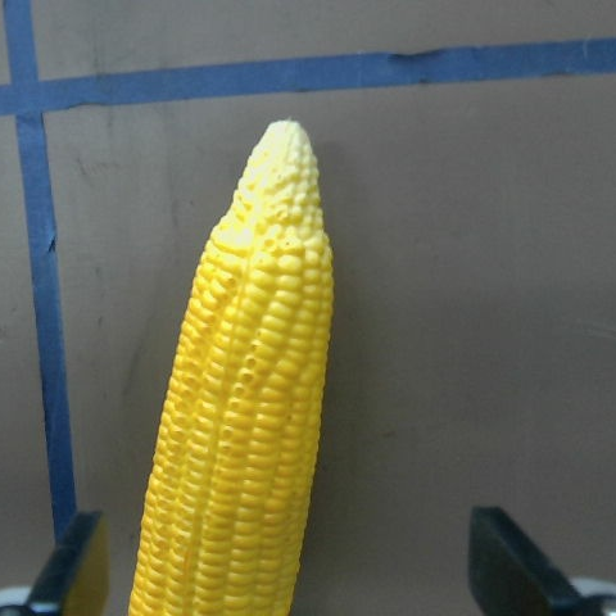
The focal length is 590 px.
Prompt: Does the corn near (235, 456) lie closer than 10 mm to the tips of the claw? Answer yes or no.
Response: no

